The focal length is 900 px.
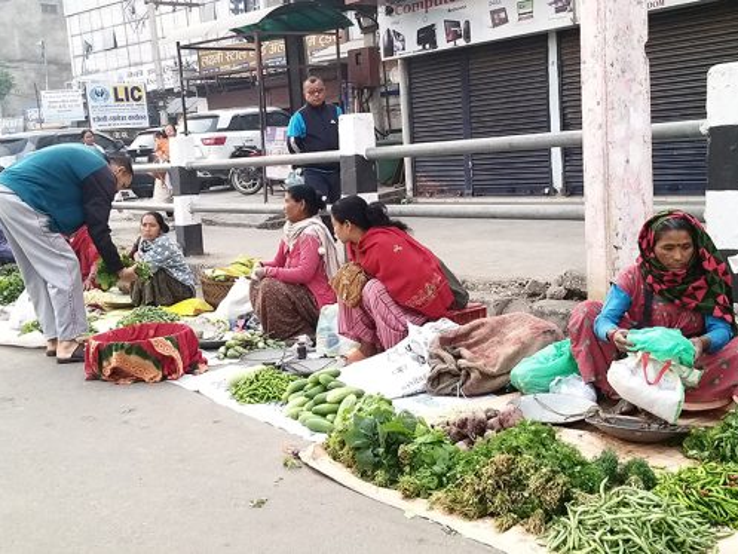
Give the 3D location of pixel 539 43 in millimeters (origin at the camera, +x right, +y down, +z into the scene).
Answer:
(2210, -3027, 11839)

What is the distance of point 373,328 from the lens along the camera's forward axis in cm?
552

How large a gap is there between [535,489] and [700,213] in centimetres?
222

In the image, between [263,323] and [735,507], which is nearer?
[735,507]

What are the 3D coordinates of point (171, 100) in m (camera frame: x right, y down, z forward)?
(-7.07, -6.33, 31.95)

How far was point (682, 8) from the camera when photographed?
10.2 m

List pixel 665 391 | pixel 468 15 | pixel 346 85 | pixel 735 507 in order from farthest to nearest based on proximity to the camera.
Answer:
1. pixel 346 85
2. pixel 468 15
3. pixel 665 391
4. pixel 735 507

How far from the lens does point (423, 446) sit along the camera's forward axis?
11.9 ft

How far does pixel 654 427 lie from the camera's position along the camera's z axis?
3726mm

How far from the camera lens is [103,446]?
14.1ft

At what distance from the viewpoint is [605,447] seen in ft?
12.6

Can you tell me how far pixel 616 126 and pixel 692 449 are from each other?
5.97 feet

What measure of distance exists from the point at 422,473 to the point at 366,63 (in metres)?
13.3

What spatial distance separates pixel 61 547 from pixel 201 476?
78 cm

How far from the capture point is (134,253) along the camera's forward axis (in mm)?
7907

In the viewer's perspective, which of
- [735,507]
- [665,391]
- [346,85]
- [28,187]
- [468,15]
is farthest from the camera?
[346,85]

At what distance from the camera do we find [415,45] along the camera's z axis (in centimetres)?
1308

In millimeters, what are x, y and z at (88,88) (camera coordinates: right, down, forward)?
(-8453, -5682, 26740)

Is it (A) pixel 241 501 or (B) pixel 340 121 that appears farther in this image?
(B) pixel 340 121

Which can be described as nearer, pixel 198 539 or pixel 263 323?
pixel 198 539

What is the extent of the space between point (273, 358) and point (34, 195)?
1979 mm

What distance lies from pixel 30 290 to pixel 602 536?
15.5 ft

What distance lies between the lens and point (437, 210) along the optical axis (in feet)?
20.5
